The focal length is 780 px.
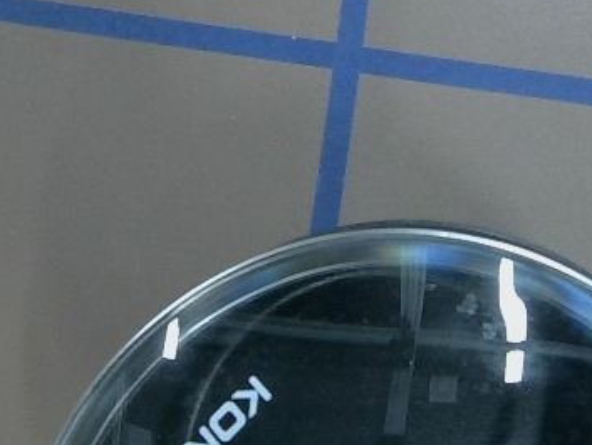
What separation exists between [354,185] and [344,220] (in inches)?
0.53

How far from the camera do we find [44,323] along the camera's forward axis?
0.288 metres

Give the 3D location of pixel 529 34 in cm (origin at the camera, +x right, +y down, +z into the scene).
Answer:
(8.7, -7.0, 28.6)

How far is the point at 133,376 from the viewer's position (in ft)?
0.739

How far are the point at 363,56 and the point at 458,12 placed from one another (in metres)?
0.039

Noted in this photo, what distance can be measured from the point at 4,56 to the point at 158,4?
0.060m

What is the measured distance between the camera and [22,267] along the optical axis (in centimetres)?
29.0

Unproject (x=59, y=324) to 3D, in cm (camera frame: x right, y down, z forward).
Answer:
(-8.5, 3.7, 28.8)

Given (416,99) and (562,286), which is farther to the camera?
(416,99)

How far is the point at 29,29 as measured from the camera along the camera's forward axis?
0.296 m

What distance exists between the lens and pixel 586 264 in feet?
0.918

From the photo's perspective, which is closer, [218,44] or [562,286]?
[562,286]

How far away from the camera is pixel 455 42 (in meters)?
0.287

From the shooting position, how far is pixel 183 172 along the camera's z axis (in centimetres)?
28.9

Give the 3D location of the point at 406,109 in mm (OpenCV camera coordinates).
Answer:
(41, -42, 287)

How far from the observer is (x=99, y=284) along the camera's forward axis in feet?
0.945

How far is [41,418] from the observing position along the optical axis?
0.939 feet

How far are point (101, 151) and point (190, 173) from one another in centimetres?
3.4

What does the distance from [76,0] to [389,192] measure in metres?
0.137

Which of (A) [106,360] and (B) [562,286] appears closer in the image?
(B) [562,286]

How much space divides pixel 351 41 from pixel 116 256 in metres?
0.117
